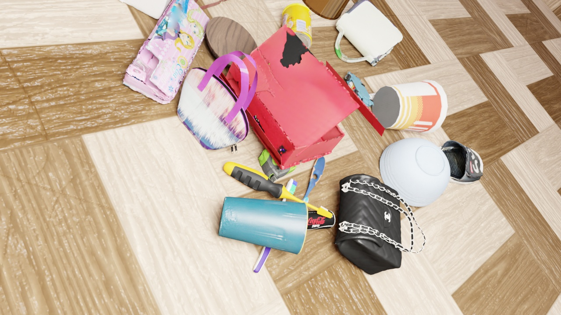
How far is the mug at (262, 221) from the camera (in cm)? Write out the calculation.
Edge pixels: (221, 215), (307, 231)
True span ≈ 12.9 cm
Apparent span = √((307 − 221)² + (231 − 215)²) = 87 px
Focal length ≈ 400 px
Distance from the camera = focal length × true span ÷ apparent span = 400 × 12.9 ÷ 87 = 59.3 cm
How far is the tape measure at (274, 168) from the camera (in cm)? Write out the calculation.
Edge pixels: (260, 153), (292, 171)
True span ≈ 6.4 cm
Apparent span = √((292 − 260)² + (171 − 153)²) = 37 px
Distance from the camera = focal length × true span ÷ apparent span = 400 × 6.4 ÷ 37 = 69.2 cm
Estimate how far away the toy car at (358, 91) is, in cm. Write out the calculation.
Edge pixels: (346, 73), (372, 105)
True span ≈ 9.4 cm
Apparent span = √((372 − 346)² + (105 − 73)²) = 41 px
Distance from the camera = focal length × true span ÷ apparent span = 400 × 9.4 ÷ 41 = 91.7 cm
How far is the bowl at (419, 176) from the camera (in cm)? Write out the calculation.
Edge pixels: (379, 172), (450, 172)
True span ≈ 14.6 cm
Apparent span = 450 − 379 = 71 px
Distance from the camera = focal length × true span ÷ apparent span = 400 × 14.6 ÷ 71 = 82.3 cm
